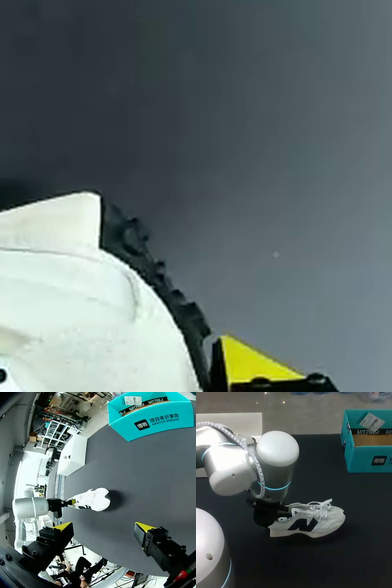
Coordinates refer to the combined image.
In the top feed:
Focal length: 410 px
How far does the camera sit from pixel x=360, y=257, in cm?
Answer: About 23.7 cm.
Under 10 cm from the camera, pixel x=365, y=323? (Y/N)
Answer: N
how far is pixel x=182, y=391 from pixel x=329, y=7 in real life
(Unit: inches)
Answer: It comes to 8.5 in.
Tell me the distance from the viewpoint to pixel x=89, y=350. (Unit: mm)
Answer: Depth: 78 mm.
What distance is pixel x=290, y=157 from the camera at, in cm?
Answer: Around 21.7 cm.
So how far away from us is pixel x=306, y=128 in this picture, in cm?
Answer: It's 21.7 cm away.
